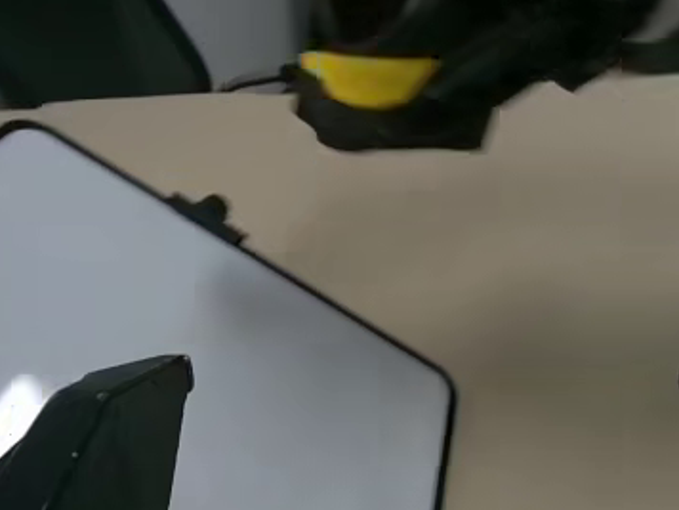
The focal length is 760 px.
Any idea how wide the eraser is? Measure in millimeters. A rough figure will do.
17

how big is the eraser lengthwise
Measure in millimeters. A rough figure will do.
35

